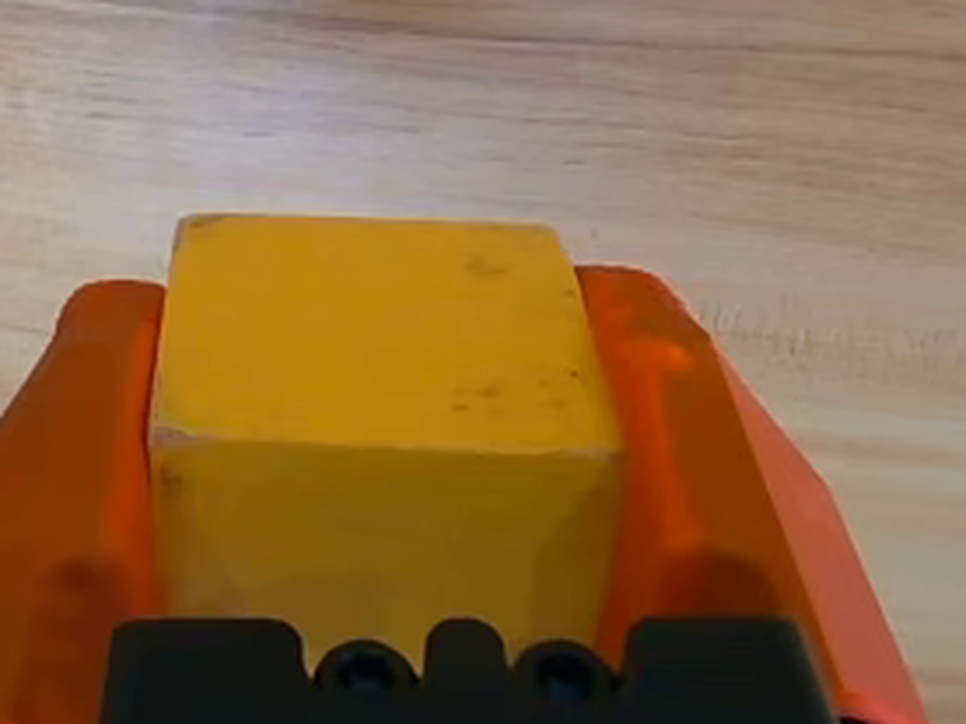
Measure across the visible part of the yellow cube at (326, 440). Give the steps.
Actual span ≈ 4.0 cm
Edges: (152, 440), (617, 440)
Span in the image = 617 - 152 = 465 px
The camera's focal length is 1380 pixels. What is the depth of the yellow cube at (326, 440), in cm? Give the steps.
Distance from the camera = focal length * actual span / span in the image = 1380 * 4.0 / 465 = 11.9 cm
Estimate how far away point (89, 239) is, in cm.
26.0
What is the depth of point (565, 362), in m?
0.125
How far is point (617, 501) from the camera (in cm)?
11.8
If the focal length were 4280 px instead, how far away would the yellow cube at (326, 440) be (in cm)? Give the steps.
Distance from the camera = focal length * actual span / span in the image = 4280 * 4.0 / 465 = 36.8 cm
